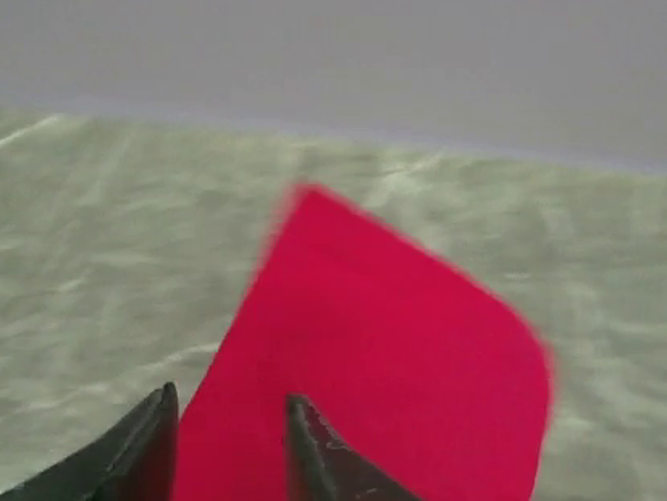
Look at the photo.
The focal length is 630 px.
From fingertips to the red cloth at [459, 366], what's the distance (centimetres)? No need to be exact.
28 cm
